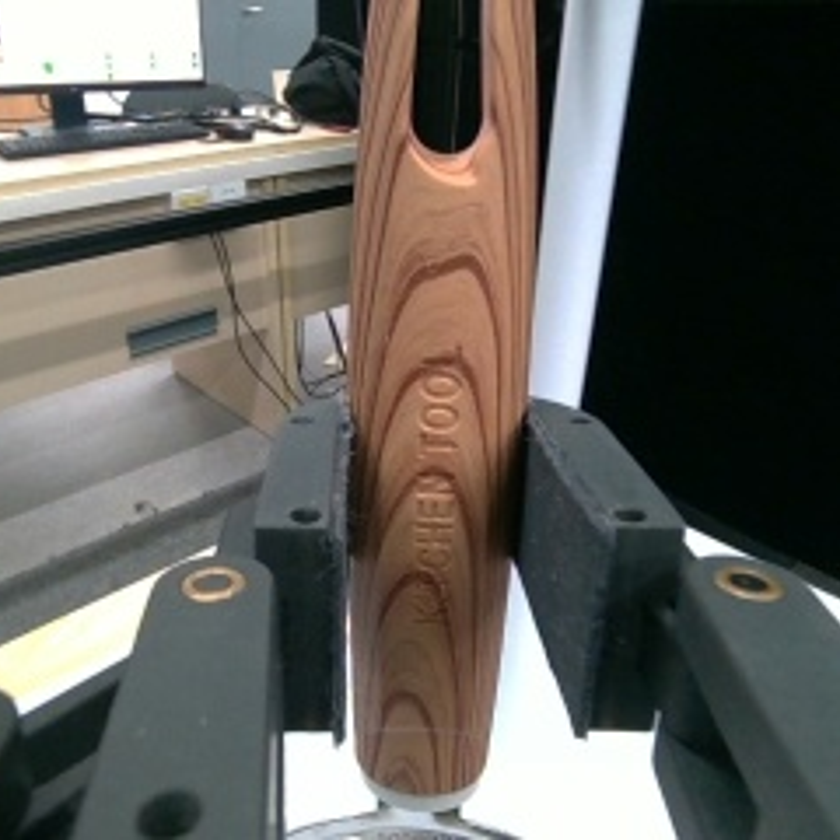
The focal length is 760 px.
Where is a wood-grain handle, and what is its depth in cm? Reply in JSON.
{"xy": [439, 418], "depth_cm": 9.9}
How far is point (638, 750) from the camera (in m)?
0.427
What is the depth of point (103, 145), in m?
1.535
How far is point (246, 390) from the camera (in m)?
1.958
